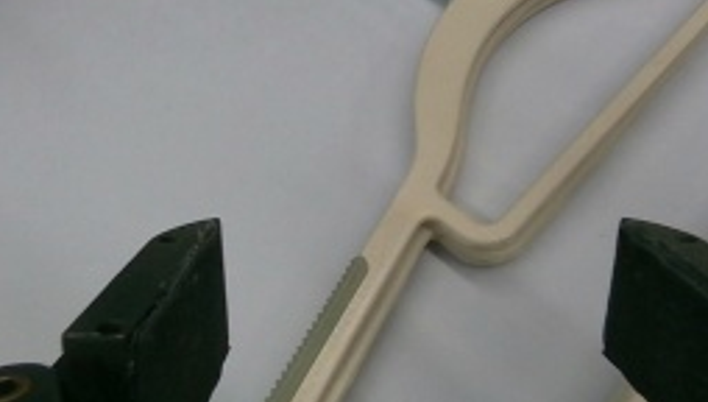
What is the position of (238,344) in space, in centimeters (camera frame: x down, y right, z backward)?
(4.2, -3.3, -17.4)

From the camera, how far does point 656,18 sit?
8.46 inches

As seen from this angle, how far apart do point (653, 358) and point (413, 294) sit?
90 mm

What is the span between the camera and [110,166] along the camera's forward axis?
0.208 m

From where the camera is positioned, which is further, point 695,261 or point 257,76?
point 257,76

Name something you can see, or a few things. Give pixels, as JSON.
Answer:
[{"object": "hanger", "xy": [430, 205]}]

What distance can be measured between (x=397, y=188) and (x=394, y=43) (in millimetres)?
60

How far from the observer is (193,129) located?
8.34 inches

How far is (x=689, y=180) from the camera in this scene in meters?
0.184

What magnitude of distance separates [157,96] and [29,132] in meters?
0.047

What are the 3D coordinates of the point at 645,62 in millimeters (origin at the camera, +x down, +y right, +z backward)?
(-47, 100, -206)

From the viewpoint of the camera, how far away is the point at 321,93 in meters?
0.214

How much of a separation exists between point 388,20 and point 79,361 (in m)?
0.186

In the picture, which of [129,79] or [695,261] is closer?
[695,261]

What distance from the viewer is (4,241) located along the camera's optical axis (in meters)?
0.198

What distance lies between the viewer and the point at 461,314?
172mm

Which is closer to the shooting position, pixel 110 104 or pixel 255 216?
pixel 255 216

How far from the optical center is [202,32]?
23.3cm
